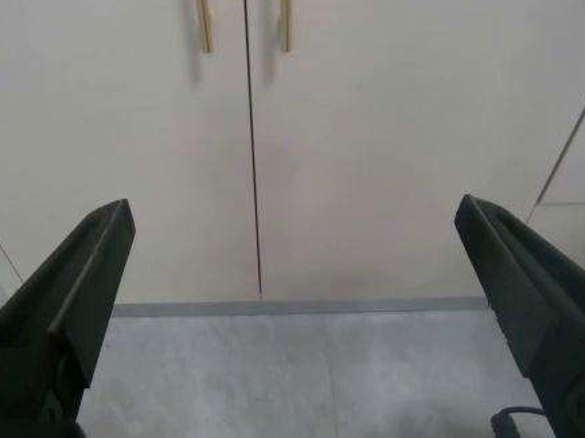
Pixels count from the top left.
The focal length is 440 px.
Which one is closer to the lens, the spot at pixel (184, 62) or the spot at pixel (258, 175), in this image? the spot at pixel (184, 62)
what is distance of the spot at pixel (258, 191) to the camera
Roughly is fine. approximately 24 inches
the depth at the cupboard doors at (375, 118)? Roughly is fine. Don't guess: give "unknown" if it isn't shown. approximately 22 inches
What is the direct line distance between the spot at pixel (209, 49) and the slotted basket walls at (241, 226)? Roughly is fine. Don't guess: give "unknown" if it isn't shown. unknown
